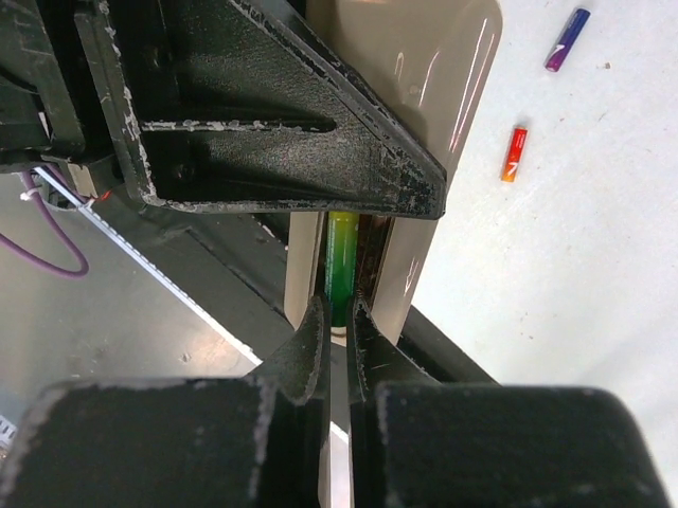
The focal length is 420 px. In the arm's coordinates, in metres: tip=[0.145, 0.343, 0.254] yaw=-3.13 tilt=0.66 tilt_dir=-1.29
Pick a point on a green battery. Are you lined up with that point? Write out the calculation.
Green battery: pixel (342, 222)
Spot straight below the gripper: (396, 209)
Error right in the image ≈ 0.003 m
Error up in the image ≈ 0.032 m, ignoring height (the point only appears below the landing spot because of the viewpoint)
Image right, in the arm's axes = (cos(yaw), sin(yaw)) = (cos(-3.13), sin(-3.13)) = (-1.000, -0.012)
Image up, in the arm's axes = (-sin(yaw), cos(yaw)) = (0.012, -1.000)
Move = error right · image right + error up · image up = 0.003 · (-1.000, -0.012) + 0.032 · (0.012, -1.000) = (-0.003, -0.032) m
New position = tip + move = (0.145, 0.343) + (-0.003, -0.032) = (0.142, 0.311) m
Distance to move = √((-0.003)² + (-0.032)²) = 0.032 m
Lined up (within 0.02 m)? 0.032 ≥ 0.02, so no
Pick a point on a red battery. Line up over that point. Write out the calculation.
Red battery: pixel (510, 174)
Spot straight below the gripper: (396, 209)
Error right in the image ≈ 0.093 m
Error up in the image ≈ 0.033 m
Image right, in the arm's axes = (cos(yaw), sin(yaw)) = (cos(-3.13), sin(-3.13)) = (-1.000, -0.012)
Image up, in the arm's axes = (-sin(yaw), cos(yaw)) = (0.012, -1.000)
Move = error right · image right + error up · image up = 0.093 · (-1.000, -0.012) + 0.033 · (0.012, -1.000) = (-0.093, -0.034) m
New position = tip + move = (0.145, 0.343) + (-0.093, -0.034) = (0.052, 0.309) m
Distance to move = √((-0.093)² + (-0.034)²) = 0.099 m
Already lined up (within 0.02 m)? 0.099 ≥ 0.02, so no
